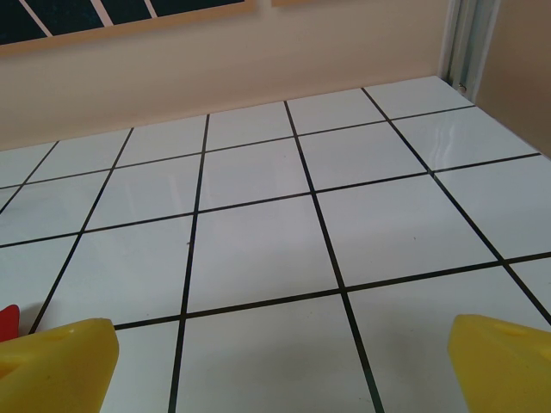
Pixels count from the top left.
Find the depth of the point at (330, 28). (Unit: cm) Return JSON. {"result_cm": 42.4}
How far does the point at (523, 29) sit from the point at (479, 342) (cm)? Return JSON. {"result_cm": 41.7}
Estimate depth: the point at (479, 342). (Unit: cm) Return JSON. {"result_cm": 8.0}
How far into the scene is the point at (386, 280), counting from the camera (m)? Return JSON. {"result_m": 0.210}
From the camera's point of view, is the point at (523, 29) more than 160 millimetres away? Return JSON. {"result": true}
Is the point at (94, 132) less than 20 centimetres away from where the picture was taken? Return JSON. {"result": false}
